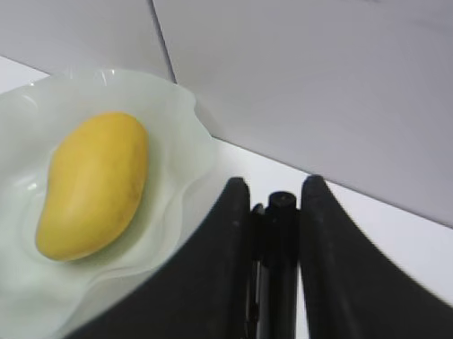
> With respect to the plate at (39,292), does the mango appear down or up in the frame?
up
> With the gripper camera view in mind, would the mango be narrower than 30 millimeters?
no
